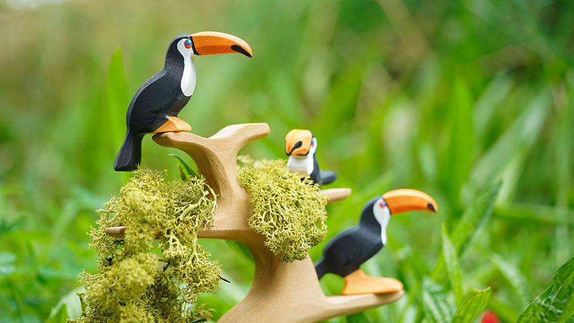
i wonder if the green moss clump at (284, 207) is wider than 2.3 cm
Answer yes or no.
Yes
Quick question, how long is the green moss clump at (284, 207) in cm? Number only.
6.1
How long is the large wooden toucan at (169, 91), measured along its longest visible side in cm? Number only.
9.0
